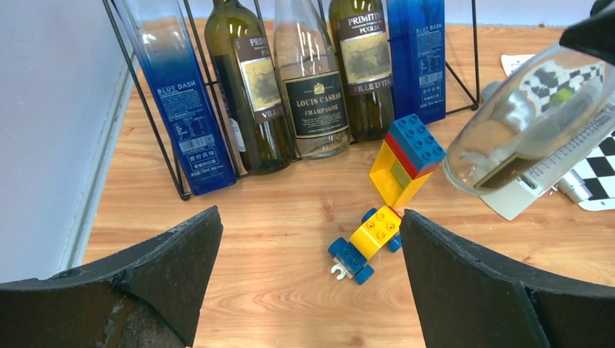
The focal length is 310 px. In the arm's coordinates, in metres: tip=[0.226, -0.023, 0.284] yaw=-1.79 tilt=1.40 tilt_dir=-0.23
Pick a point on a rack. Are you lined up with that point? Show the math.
Rack: at (175, 177)
Spot straight below the gripper: (302, 299)
Error right in the image ≈ -0.177 m
Error up in the image ≈ 0.152 m
Image right, in the arm's axes = (cos(yaw), sin(yaw)) = (cos(-1.79), sin(-1.79)) = (-0.217, -0.976)
Image up, in the arm's axes = (-sin(yaw), cos(yaw)) = (0.976, -0.217)
Move = error right · image right + error up · image up = -0.177 · (-0.217, -0.976) + 0.152 · (0.976, -0.217) = (0.187, 0.140) m
Target = tip + move = (0.226, -0.023) + (0.187, 0.140) = (0.413, 0.117) m
Length of the move = √(0.187² + 0.140²) = 0.234 m
Lined up (within 0.02 m)? 0.234 ≥ 0.02, so no
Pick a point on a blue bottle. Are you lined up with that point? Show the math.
Blue bottle: at (152, 17)
Spot straight below the gripper: (302, 299)
Error right in the image ≈ -0.170 m
Error up in the image ≈ 0.255 m
Image right, in the arm's axes = (cos(yaw), sin(yaw)) = (cos(-1.79), sin(-1.79)) = (-0.217, -0.976)
Image up, in the arm's axes = (-sin(yaw), cos(yaw)) = (0.976, -0.217)
Move = error right · image right + error up · image up = -0.170 · (-0.217, -0.976) + 0.255 · (0.976, -0.217) = (0.286, 0.111) m
Target = tip + move = (0.226, -0.023) + (0.286, 0.111) = (0.512, 0.088) m
Length of the move = √(0.286² + 0.111²) = 0.307 m
Lined up (within 0.02 m)? 0.307 ≥ 0.02, so no
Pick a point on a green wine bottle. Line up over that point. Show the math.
Green wine bottle: at (236, 39)
Spot straight below the gripper: (302, 299)
Error right in the image ≈ -0.086 m
Error up in the image ≈ 0.262 m
Image right, in the arm's axes = (cos(yaw), sin(yaw)) = (cos(-1.79), sin(-1.79)) = (-0.217, -0.976)
Image up, in the arm's axes = (-sin(yaw), cos(yaw)) = (0.976, -0.217)
Move = error right · image right + error up · image up = -0.086 · (-0.217, -0.976) + 0.262 · (0.976, -0.217) = (0.274, 0.027) m
Target = tip + move = (0.226, -0.023) + (0.274, 0.027) = (0.500, 0.004) m
Length of the move = √(0.274² + 0.027²) = 0.275 m
Lined up before moving (within 0.02 m)? 0.275 ≥ 0.02, so no
